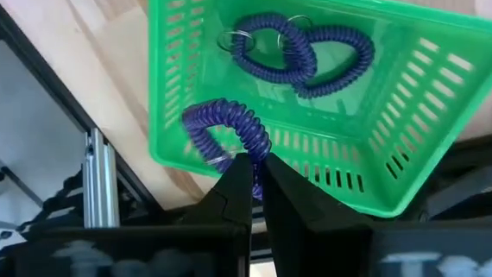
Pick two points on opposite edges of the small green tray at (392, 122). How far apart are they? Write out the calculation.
True span: about 15.0 cm
Edges: (148, 62), (464, 124)
Apparent span = sqrt((464 - 148)^2 + (124 - 62)^2) = 322 px
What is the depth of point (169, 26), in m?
0.136
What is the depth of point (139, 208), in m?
0.284
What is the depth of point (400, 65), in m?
0.167
